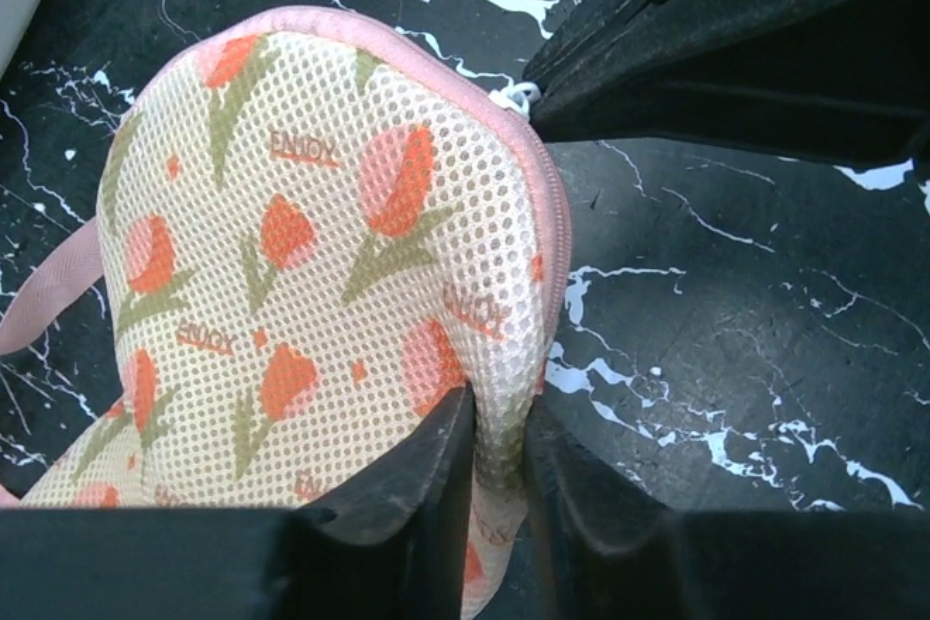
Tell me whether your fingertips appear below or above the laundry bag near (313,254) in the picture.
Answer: below
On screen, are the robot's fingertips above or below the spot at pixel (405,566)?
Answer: above
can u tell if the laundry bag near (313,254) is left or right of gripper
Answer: left
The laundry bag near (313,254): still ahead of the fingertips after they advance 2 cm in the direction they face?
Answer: yes
